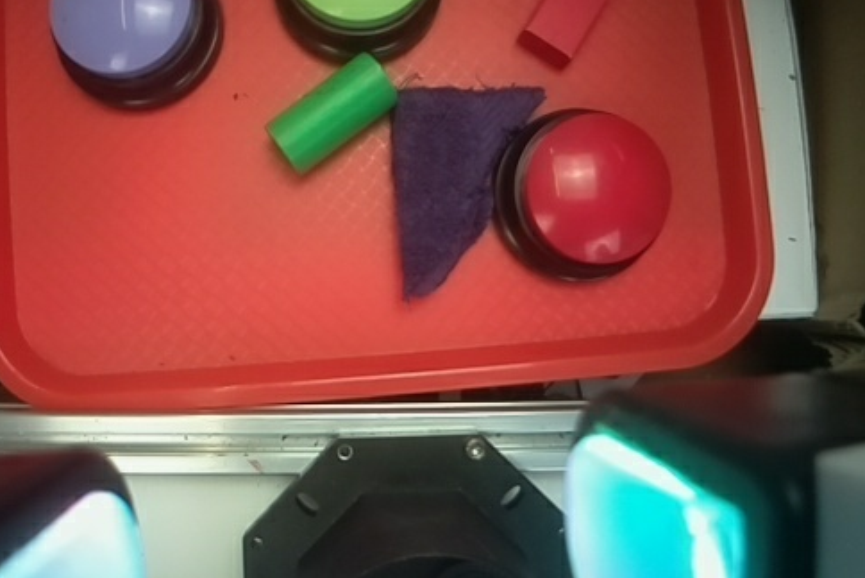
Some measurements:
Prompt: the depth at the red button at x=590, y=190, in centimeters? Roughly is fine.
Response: 27

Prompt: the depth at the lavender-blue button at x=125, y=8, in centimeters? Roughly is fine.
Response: 27

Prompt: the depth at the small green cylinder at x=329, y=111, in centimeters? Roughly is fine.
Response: 28

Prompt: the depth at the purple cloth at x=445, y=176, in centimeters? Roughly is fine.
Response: 28

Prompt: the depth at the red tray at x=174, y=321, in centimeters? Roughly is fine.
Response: 30

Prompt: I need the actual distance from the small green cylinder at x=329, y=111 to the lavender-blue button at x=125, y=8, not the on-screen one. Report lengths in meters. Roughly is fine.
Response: 0.11

